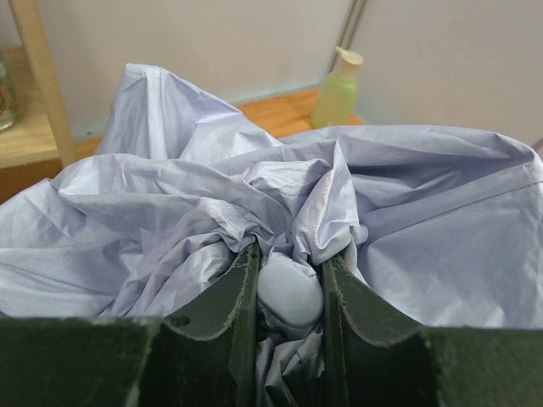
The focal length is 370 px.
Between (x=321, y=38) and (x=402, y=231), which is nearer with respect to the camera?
(x=402, y=231)

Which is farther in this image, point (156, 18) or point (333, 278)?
point (156, 18)

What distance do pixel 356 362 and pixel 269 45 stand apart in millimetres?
853

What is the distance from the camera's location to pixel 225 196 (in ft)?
0.48

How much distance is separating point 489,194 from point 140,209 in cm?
14.5

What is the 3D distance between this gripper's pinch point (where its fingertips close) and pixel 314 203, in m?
0.03

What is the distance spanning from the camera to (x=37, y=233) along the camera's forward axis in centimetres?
18.5

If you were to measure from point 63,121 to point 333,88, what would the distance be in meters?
0.55

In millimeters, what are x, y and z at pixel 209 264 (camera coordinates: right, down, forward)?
(-20, 20, 123)

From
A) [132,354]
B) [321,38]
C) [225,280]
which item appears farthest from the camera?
[321,38]

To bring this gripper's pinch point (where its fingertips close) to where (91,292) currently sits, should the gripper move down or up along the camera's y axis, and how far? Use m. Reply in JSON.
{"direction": "down", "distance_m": 0.023}

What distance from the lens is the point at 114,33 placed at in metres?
0.62

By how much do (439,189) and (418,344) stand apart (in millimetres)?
129

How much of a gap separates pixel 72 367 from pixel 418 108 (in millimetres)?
919

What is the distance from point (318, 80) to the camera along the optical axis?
1.01 meters

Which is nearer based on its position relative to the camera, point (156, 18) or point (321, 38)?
point (156, 18)

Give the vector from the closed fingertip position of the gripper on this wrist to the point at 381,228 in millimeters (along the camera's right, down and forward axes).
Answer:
(39, -8, 8)

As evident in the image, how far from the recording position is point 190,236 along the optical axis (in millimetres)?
138

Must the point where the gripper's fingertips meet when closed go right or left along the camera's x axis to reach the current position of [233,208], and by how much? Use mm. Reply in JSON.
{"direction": "left", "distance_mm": 23}

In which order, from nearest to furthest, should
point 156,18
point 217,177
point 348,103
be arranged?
point 217,177 < point 156,18 < point 348,103

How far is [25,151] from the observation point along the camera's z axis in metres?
0.37

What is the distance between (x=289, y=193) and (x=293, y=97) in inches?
32.78

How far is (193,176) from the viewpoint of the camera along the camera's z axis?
0.16 meters

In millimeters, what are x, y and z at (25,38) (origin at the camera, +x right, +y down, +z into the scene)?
(-190, -128, 297)

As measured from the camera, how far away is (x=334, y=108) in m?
0.80

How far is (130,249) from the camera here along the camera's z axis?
0.17 m

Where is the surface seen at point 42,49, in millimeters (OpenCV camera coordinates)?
(-186, -125, 310)
